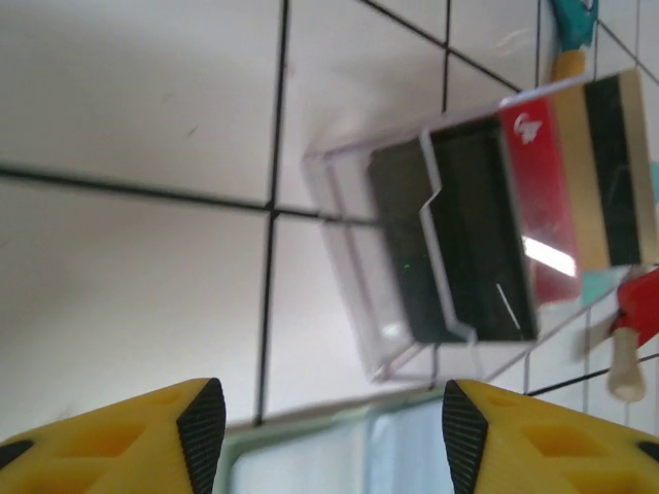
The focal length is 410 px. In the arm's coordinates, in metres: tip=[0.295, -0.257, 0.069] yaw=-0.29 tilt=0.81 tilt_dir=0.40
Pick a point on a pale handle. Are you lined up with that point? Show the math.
Pale handle: at (628, 332)
Going straight down, the gripper lands at: (221, 350)
Offset right in the image ~ 0.355 m
Offset up in the image ~ -0.031 m (as if seen from straight overhead; perspective puts the point's pixel above the landing spot)
Image right, in the arm's axes = (cos(yaw), sin(yaw)) = (cos(-0.29), sin(-0.29)) = (0.958, -0.286)
Image up, in the arm's axes = (-sin(yaw), cos(yaw)) = (0.286, 0.958)
Move = offset right * image right + offset up * image up = 0.355 * (0.958, -0.286) + (-0.031) * (0.286, 0.958) = (0.331, -0.131) m
Goal = tip + move = (0.295, -0.257) + (0.331, -0.131) = (0.626, -0.388) m
Length of the move = sqrt(0.331**2 + (-0.131)**2) = 0.356 m
Lined up (within 0.02 m)? 0.356 >= 0.02, so no
